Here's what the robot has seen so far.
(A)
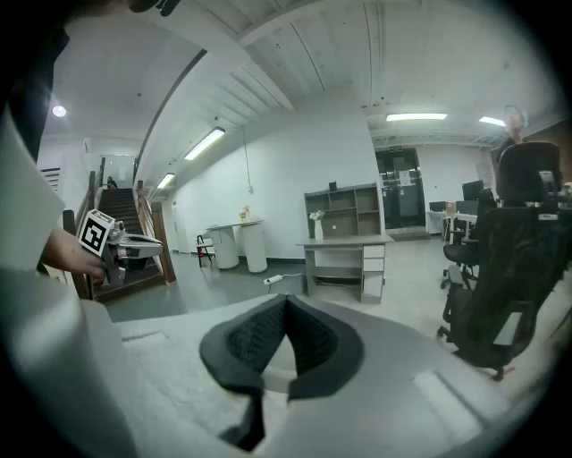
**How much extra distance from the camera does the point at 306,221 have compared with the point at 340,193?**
0.31 meters

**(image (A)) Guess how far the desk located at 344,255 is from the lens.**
1.67 meters

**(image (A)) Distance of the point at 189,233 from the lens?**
3.44 meters

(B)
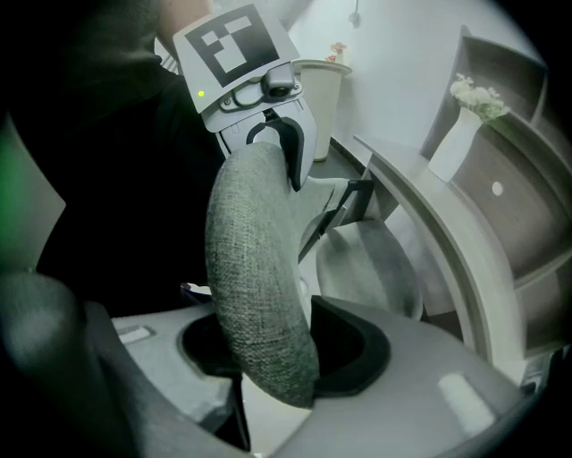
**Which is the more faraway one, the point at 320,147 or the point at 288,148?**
the point at 320,147

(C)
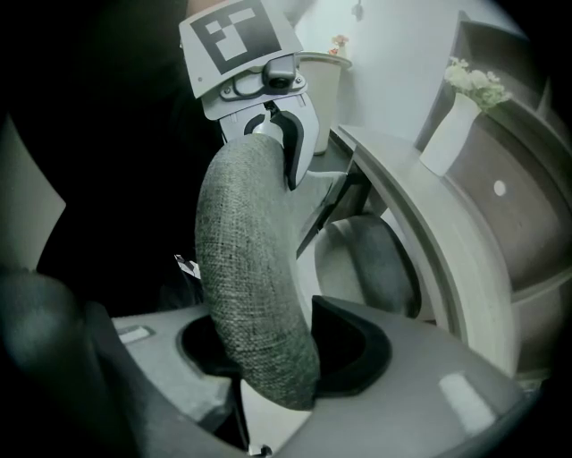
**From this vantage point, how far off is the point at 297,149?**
0.15 meters

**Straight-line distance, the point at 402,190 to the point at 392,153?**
0.17 meters

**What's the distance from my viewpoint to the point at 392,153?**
0.28 meters

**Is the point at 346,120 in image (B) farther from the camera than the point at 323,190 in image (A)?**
no

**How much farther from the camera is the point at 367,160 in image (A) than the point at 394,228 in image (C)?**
0.83 meters

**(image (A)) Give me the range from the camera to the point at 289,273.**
1.76 meters

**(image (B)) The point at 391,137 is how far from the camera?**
0.63 meters

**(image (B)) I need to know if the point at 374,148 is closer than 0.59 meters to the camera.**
yes

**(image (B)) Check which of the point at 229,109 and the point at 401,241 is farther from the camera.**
the point at 401,241

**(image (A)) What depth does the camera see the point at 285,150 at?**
1.89 meters

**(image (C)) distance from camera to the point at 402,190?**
0.20 meters

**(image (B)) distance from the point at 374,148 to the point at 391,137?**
0.61 meters

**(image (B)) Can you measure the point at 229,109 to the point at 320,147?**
1.12 meters

